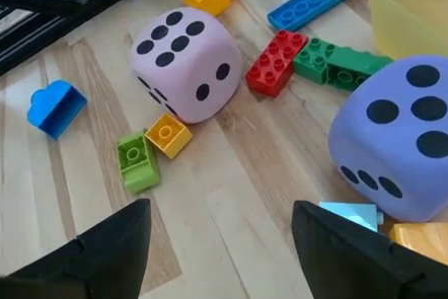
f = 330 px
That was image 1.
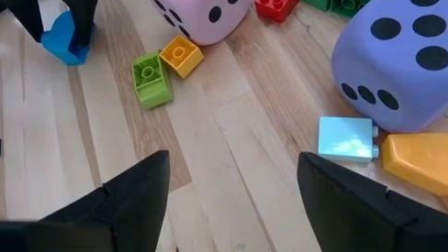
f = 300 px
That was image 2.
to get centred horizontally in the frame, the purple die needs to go left.
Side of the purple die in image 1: right.
